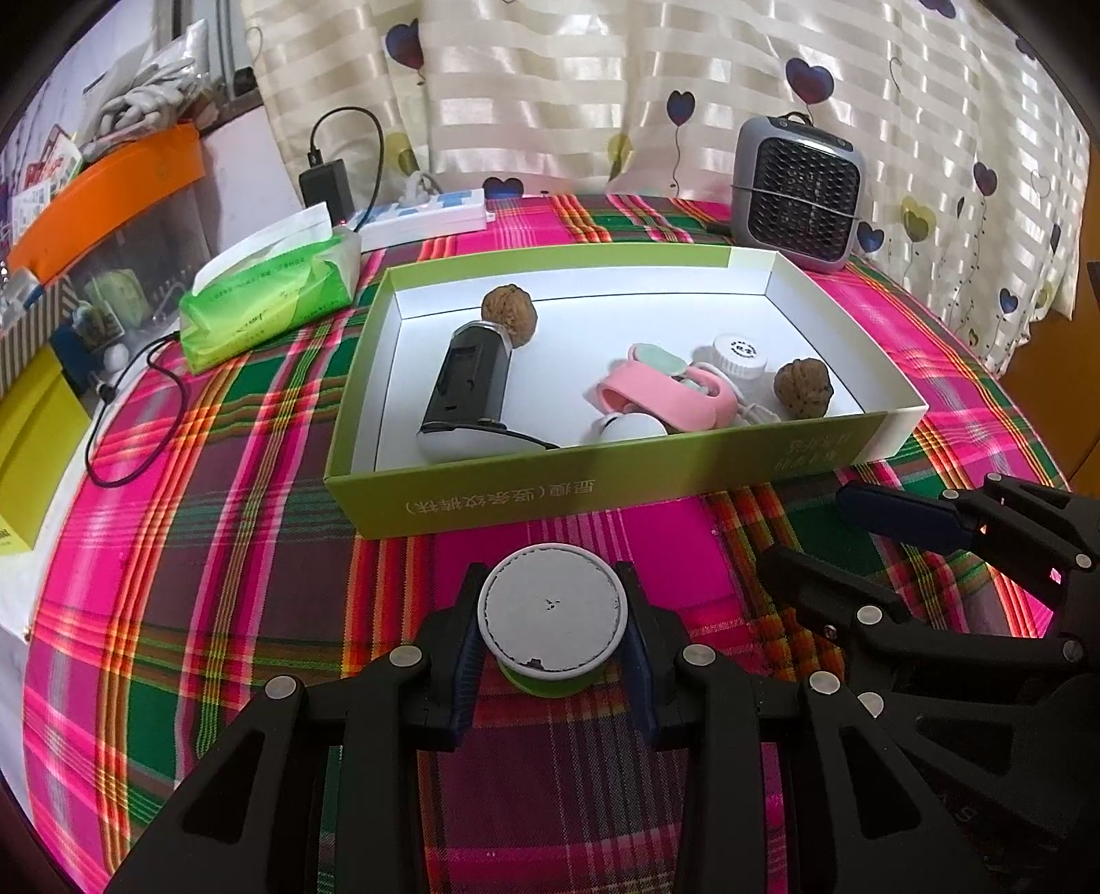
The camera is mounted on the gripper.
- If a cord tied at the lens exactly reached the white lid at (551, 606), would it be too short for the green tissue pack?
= yes
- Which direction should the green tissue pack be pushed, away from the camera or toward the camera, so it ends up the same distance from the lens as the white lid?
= toward the camera
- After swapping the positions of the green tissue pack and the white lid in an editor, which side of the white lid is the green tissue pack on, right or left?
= right
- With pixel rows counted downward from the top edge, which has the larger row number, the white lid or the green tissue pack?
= the white lid
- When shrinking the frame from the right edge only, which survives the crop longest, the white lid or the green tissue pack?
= the green tissue pack
